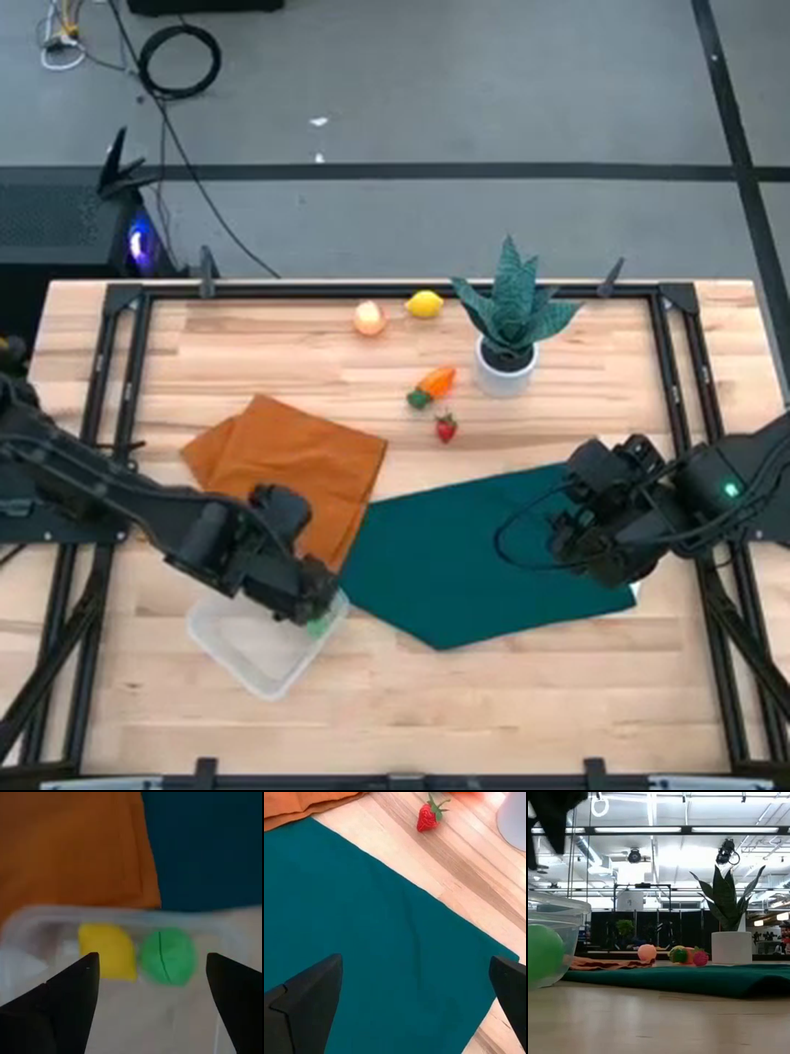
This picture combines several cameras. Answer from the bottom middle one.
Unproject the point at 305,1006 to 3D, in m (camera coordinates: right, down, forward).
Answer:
(-0.026, 0.024, 0.068)

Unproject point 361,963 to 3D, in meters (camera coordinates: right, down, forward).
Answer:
(-0.040, 0.048, 0.282)

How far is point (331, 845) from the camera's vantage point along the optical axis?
0.321 meters

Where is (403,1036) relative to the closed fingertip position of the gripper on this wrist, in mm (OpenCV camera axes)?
(0, 107, 153)

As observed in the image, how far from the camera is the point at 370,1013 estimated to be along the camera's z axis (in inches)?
10.56

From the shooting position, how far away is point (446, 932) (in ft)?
0.953

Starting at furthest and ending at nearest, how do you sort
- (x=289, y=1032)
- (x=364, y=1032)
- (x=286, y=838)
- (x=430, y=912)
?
(x=286, y=838)
(x=430, y=912)
(x=364, y=1032)
(x=289, y=1032)

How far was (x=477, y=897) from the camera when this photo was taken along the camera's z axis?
305 mm

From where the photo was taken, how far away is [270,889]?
0.306 metres

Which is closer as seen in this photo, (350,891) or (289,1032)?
(289,1032)

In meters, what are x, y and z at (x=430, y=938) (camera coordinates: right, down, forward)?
(0.044, 0.019, 0.288)

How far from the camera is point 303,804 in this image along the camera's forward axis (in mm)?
330

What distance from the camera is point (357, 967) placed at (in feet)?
0.923

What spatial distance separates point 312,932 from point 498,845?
271mm

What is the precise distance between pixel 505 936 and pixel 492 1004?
0.084 m

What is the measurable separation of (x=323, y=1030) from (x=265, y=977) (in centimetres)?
23.7

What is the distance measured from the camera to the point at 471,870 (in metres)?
0.314

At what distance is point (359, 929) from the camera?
0.958ft

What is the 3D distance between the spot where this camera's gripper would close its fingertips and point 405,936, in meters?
0.180

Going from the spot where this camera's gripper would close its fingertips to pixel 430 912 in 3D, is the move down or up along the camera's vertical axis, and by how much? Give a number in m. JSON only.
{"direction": "up", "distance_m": 0.032}

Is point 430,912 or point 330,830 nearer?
point 430,912

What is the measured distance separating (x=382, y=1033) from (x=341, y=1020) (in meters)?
0.049

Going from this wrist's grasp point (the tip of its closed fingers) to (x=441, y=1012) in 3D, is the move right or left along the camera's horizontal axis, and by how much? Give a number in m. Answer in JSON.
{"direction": "right", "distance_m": 0.043}

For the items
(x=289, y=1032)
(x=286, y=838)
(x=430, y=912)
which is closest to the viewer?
(x=289, y=1032)

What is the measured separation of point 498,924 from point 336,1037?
0.235 metres

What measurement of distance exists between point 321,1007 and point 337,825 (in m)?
0.306

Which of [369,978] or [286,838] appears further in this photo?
[286,838]
